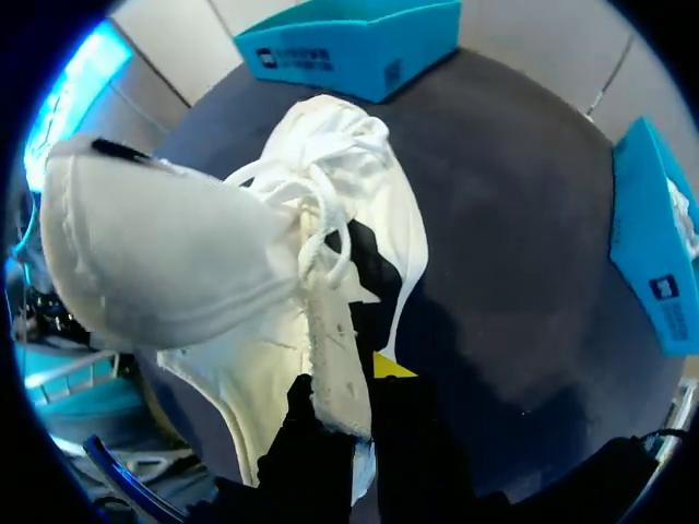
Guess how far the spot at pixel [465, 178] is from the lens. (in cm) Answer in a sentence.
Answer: The range from the camera to the spot at pixel [465, 178] is 23.7 centimetres.
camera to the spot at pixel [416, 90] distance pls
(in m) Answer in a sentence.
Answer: The z-distance from the camera to the spot at pixel [416, 90] is 0.278 metres.
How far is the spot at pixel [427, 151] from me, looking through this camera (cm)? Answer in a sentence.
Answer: From the lens, the spot at pixel [427, 151] is about 25.2 centimetres away.
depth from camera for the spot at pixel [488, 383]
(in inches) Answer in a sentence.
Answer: The camera sees the spot at pixel [488, 383] at a depth of 7.5 inches.
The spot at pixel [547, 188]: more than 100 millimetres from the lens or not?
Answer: yes
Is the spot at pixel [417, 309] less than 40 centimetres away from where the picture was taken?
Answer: yes
